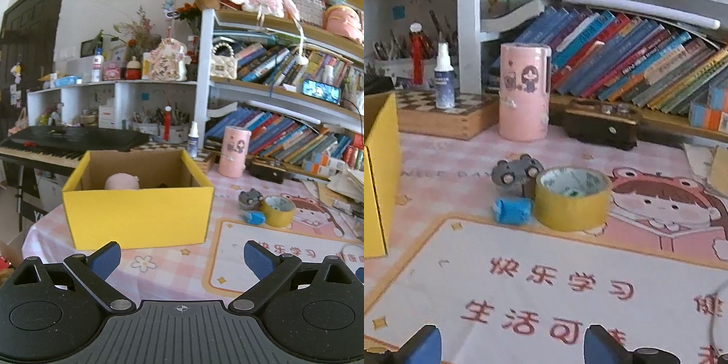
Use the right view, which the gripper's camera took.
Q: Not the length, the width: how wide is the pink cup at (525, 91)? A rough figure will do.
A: 3 inches
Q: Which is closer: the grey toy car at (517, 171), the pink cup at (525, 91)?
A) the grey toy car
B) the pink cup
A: A) the grey toy car
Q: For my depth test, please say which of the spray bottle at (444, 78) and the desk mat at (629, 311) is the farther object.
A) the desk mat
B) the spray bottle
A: B) the spray bottle
